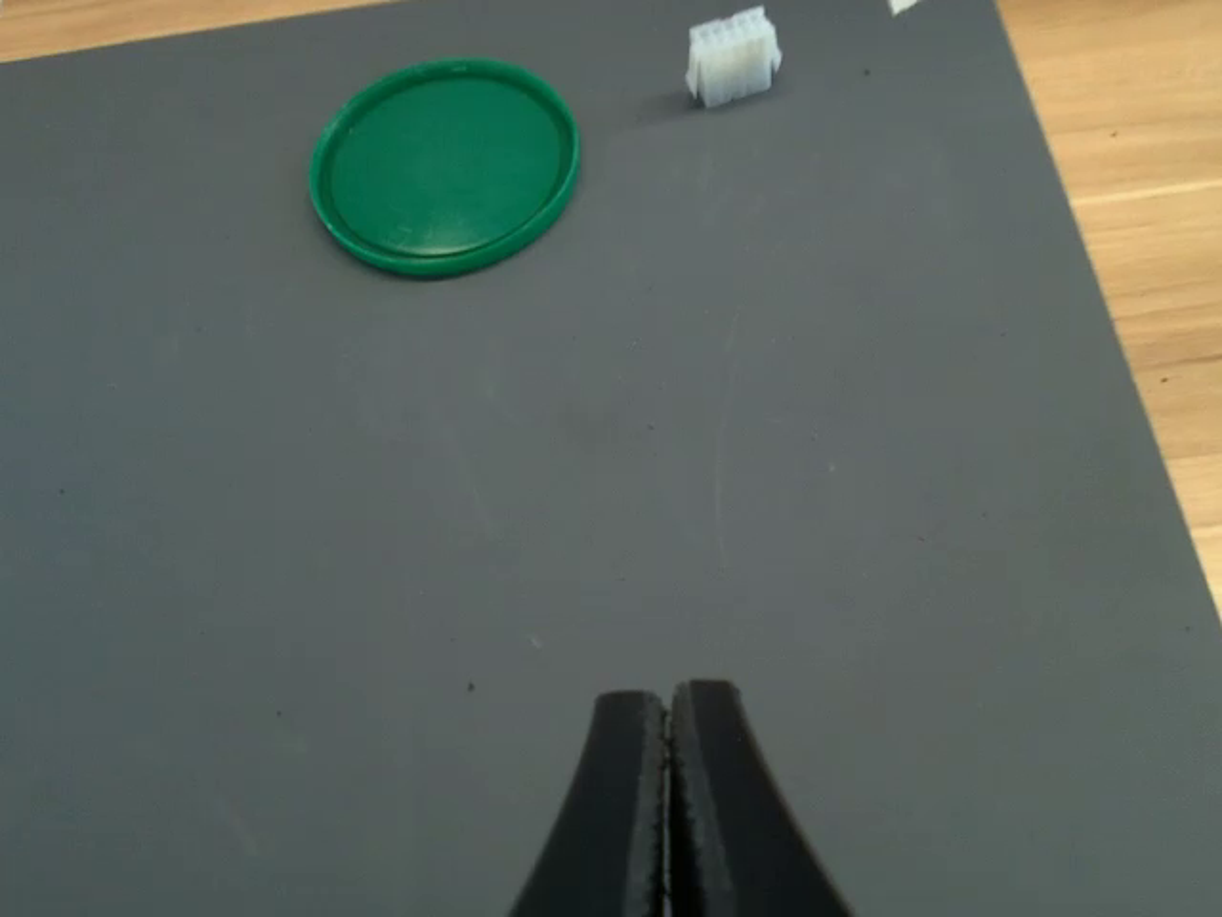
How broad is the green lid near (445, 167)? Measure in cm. 8.8
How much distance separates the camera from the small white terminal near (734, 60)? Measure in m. 0.371
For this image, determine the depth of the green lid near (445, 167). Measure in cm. 37.9
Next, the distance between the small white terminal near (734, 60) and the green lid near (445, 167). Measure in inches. 3.9
